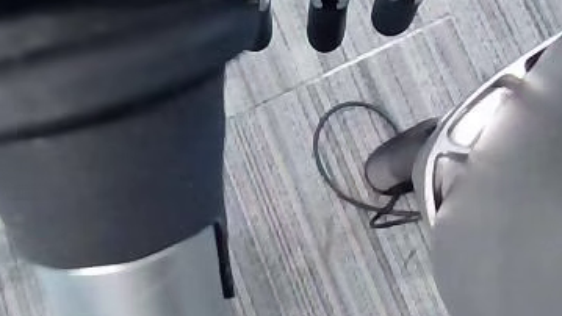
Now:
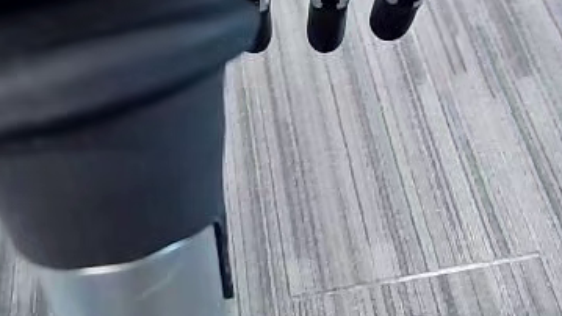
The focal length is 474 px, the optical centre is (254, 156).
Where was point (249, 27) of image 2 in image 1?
on the gripper
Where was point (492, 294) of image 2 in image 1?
[408, 67]
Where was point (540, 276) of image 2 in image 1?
[451, 36]
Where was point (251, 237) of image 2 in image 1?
hidden
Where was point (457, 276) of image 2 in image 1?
[375, 58]
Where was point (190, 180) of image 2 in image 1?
on the gripper
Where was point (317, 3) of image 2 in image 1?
on the gripper
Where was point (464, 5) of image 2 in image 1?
out of view
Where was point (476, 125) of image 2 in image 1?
out of view
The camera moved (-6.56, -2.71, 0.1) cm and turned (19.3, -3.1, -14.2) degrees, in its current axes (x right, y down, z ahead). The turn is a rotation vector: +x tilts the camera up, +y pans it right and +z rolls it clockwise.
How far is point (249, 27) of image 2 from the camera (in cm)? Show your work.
In image 1: it moves with the camera, so can't triangulate
Estimated depth ≈ 6.8 cm
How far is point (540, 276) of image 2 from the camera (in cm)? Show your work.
In image 1: (451, 36)
Lens distortion: small
Corrected for the turn = (451, 36) rotated by (-19.3, 3.1, 14.2) degrees = (484, 252)
Shift in x = 484 - 540 = -56 px
Pixels from centre = 484 - 254 = 230 px
Depth = (focal length · move right - pixels from centre · move ahead) / shift = (474 · (-6.56) - 230 · 0.1) / (-56) = (-3109.44 - 23) / (-56) = -3132.44 / (-56) = 55.9 cm
